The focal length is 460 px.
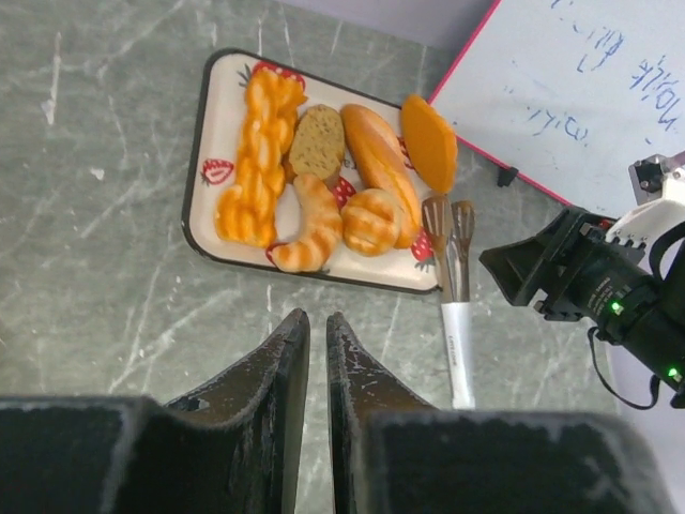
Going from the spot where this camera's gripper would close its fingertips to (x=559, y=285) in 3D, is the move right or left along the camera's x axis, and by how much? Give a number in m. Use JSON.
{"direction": "right", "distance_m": 0.192}

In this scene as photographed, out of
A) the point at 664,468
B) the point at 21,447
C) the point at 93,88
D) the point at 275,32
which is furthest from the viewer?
the point at 664,468

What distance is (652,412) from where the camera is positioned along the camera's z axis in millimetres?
771

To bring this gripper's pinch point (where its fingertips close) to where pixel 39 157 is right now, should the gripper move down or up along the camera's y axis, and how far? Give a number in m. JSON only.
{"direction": "up", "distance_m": 0.116}

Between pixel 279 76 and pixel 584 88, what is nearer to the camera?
pixel 279 76

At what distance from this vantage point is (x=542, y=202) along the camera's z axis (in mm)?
789

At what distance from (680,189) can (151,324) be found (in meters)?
0.483

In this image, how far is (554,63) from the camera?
0.634m

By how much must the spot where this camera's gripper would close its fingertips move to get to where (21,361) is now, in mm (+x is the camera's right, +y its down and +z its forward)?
(-282, 76, 260)

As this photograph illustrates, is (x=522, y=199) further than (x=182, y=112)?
Yes

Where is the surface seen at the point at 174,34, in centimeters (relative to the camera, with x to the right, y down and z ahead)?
(-19.8, -26.2, 54.1)

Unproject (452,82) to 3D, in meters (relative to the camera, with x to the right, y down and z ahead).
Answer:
(0.156, -0.247, 0.659)

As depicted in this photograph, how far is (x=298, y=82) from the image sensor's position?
566 millimetres

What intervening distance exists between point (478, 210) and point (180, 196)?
442 mm

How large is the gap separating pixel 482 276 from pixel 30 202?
574mm

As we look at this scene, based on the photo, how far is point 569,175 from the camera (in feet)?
2.406

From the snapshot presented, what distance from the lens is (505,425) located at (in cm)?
3.3

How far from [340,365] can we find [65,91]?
51.3cm

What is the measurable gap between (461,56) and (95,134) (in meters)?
0.475

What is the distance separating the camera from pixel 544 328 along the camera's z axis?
0.730m

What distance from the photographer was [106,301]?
451 millimetres

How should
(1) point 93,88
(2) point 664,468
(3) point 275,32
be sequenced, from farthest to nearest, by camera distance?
(2) point 664,468 > (3) point 275,32 > (1) point 93,88

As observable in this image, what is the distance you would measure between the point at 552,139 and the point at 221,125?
48.8 cm

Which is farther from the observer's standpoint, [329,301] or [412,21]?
[412,21]

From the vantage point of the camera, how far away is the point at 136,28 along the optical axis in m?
0.520

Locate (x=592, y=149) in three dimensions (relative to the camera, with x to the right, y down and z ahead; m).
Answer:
(0.381, -0.164, 0.705)

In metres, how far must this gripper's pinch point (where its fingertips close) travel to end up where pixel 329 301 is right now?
0.416
